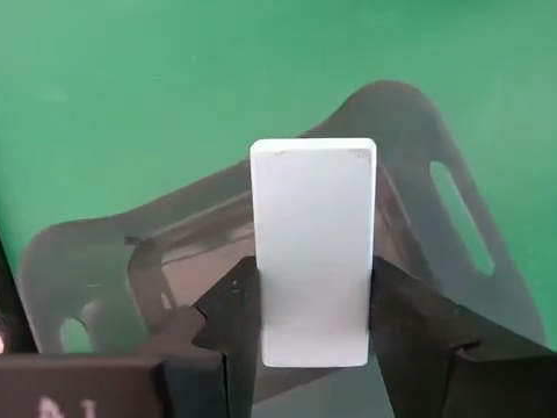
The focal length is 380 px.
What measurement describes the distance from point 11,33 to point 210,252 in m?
0.212

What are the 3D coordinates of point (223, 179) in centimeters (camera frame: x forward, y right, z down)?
(24.4, -3.6, -1.9)

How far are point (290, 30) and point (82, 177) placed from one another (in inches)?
6.68

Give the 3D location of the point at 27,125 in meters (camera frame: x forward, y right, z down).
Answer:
(0.255, -0.173, -0.057)

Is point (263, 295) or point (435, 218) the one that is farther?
point (435, 218)

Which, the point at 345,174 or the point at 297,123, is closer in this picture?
the point at 345,174

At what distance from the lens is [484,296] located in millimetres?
226

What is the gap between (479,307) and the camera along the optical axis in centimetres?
22.6

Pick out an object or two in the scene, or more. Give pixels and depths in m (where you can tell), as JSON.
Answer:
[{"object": "grey see-through bin", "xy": [447, 209]}, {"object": "pale mint bar block", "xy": [315, 232], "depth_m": 0.092}]

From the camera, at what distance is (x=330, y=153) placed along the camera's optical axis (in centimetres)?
8.9

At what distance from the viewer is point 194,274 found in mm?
236

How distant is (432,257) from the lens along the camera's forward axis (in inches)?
9.07

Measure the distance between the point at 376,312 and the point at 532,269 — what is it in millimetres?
187

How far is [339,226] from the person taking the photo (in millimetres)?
92

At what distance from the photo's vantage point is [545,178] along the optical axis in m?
0.231

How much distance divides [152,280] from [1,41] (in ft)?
0.663

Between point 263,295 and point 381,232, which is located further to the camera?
point 381,232

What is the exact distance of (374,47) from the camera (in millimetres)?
246
